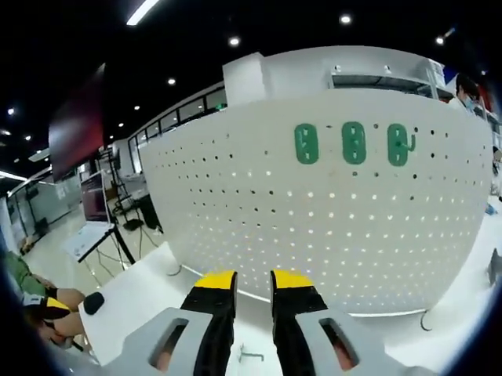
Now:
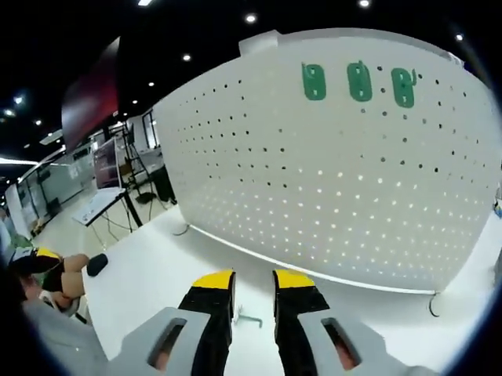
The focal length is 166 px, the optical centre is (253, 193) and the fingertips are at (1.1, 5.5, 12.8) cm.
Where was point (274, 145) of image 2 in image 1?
[263, 188]
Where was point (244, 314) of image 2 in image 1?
[246, 351]
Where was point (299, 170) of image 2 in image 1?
[289, 212]
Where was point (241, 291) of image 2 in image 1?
[242, 329]
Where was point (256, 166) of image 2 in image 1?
[245, 208]
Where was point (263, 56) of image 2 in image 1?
[253, 109]
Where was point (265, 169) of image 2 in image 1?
[255, 212]
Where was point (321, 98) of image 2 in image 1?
[314, 161]
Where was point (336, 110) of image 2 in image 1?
[328, 173]
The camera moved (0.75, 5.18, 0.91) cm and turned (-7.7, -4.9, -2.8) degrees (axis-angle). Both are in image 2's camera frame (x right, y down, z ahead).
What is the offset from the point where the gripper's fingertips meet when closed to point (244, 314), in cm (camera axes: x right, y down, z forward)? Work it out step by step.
In image 1: (246, 351)
Lens distortion: too large to triangulate
Depth by eye: about 22.4 cm
Right of the camera: about -1.6 cm
Down from the camera: about 20.3 cm
From the fingertips = (right, down, depth) - fingertips = (-1.6, 20.3, 22.4) - (1.1, 5.5, 12.8) = (-2.7, 14.8, 9.6) cm
Between the fingers? no
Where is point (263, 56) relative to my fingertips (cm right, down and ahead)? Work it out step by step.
In image 1: (253, 109)
Lens distortion: too large to triangulate
Depth by eye: about 15.7 cm
Right of the camera: about 1.3 cm
Down from the camera: about -17.4 cm
From the fingertips = (right, down, depth) - fingertips = (1.3, -17.4, 15.7) - (1.1, 5.5, 12.8) = (0.2, -22.9, 2.9) cm
Between the fingers? no
